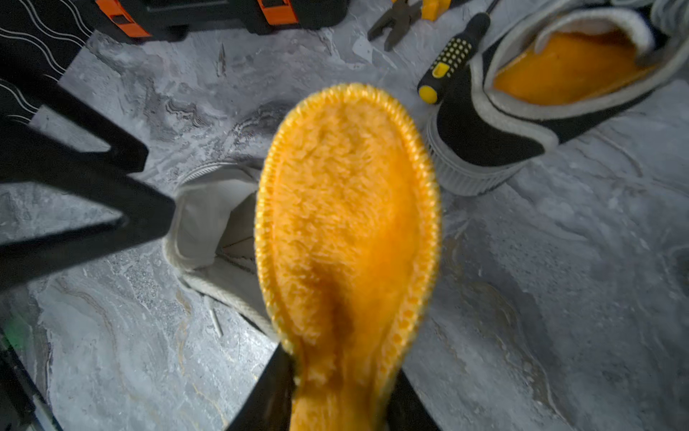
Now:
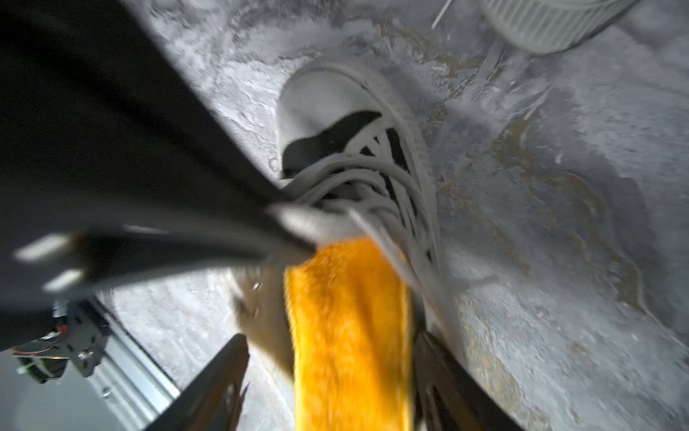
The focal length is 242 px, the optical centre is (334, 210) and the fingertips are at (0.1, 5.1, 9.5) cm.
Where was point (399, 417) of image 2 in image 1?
out of view
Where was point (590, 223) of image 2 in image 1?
[507, 328]
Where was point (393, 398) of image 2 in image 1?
out of view
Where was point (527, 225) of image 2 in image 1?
[461, 325]
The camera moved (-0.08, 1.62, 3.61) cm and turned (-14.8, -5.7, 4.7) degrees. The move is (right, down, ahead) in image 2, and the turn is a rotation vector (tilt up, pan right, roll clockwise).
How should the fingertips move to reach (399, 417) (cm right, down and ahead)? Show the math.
In image 1: out of view, so can't triangulate
Depth ~ 9.5 cm
Right of the camera ~ 2.6 cm
Down from the camera ~ 7.6 cm
Offset = (right, down, depth) - fingertips = (2.6, 7.6, 9.5) - (0.1, 5.1, 9.5) = (2.5, 2.5, 0.0) cm
Between the fingers? no
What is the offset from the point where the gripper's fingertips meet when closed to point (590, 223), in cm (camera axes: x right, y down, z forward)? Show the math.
In image 1: (507, 328)
Lens distortion: small
Without the rotation = (507, 328) rotated by (14.8, 5.7, -4.7) degrees = (536, 249)
Parallax in x = 536 - 590 = -54 px
Pixels from centre = 536 - 334 = 202 px
Depth = (focal length * move right - pixels from centre * move ahead) / parallax = (242 * (-0.08) - 202 * 3.61) / (-54) = (-19.36 - 729.22) / (-54) = -748.58 / (-54) = 13.9 cm
Right of the camera = (x - centre x) * depth / focal length = (590 - 334) * 13.9 / 242 = 14.7 cm
Down from the camera = (y - centre y) * depth / focal length = (223 - 210) * 13.9 / 242 = 0.7 cm
Offset = (right, down, depth) - fingertips = (14.7, 0.7, 13.9) - (0.1, 5.1, 9.5) = (14.6, -4.4, 4.4) cm
Between the fingers? no
